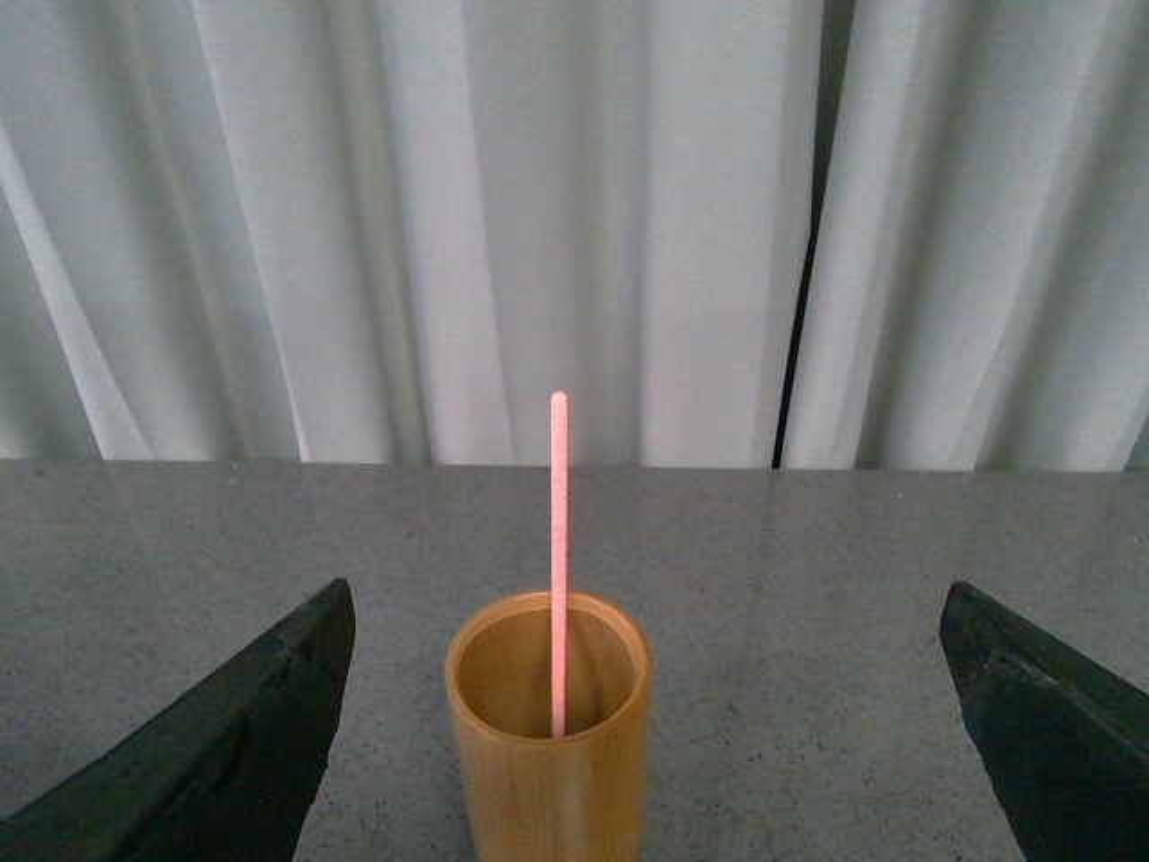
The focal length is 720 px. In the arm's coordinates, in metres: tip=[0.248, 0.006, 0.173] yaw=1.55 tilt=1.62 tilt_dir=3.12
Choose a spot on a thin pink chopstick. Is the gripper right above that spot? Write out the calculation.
Thin pink chopstick: pixel (561, 412)
Where the gripper would land: below the image
Error right in the image ≈ -0.017 m
Error up in the image ≈ 0.189 m
Image right, in the arm's axes = (cos(yaw), sin(yaw)) = (cos(1.55), sin(1.55)) = (0.021, 1.000)
Image up, in the arm's axes = (-sin(yaw), cos(yaw)) = (-1.000, 0.021)
Move = error right × image right + error up × image up = -0.017 × (0.021, 1.000) + 0.189 × (-1.000, 0.021) = (-0.189, -0.013) m
Goal = tip + move = (0.248, 0.006) + (-0.189, -0.013) = (0.059, -0.007) m
Distance to move = √((-0.189)² + (-0.013)²) = 0.189 m
Lined up (within 0.02 m)? 0.189 ≥ 0.02, so no
